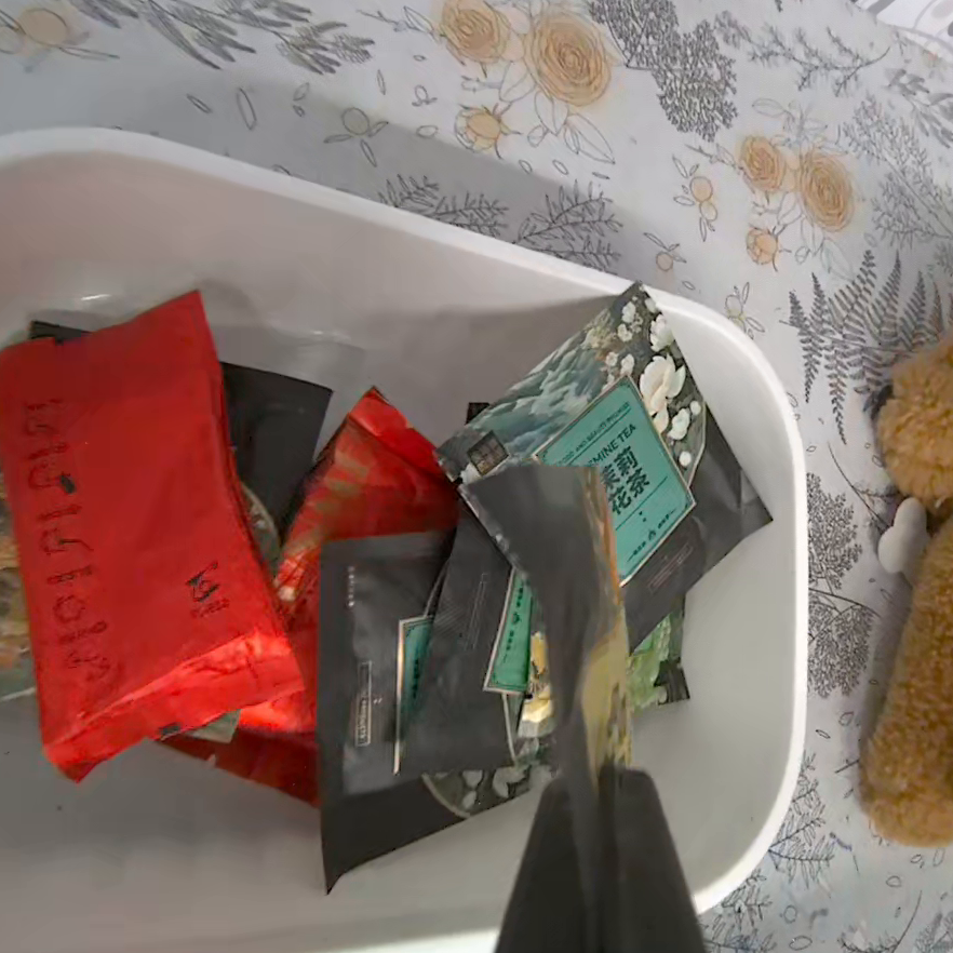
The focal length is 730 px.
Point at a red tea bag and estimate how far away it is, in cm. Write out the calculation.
Location: (152, 616)
Endpoints: (74, 340), (178, 730)
Span in pixels = √((178 - 74)² + (730 - 340)²) = 404 px
Actual span ≈ 9.5 cm
Depth = focal length · actual span / span in pixels = 730 · 9.5 / 404 = 17.2 cm
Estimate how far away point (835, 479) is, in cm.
34.6
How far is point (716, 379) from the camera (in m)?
0.242
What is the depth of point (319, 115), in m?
0.253
